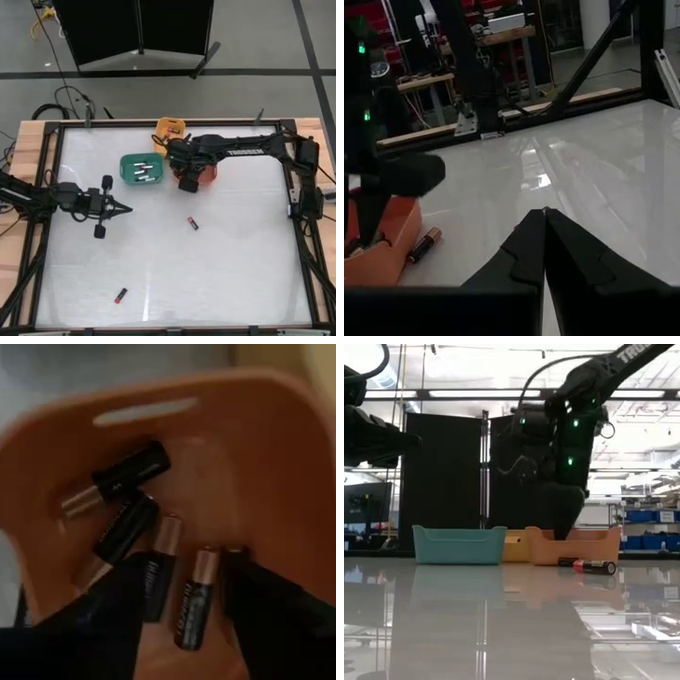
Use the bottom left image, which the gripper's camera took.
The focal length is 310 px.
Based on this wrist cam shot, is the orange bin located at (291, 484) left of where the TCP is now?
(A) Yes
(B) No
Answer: B
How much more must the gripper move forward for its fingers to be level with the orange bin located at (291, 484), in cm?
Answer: 1.3 centimeters
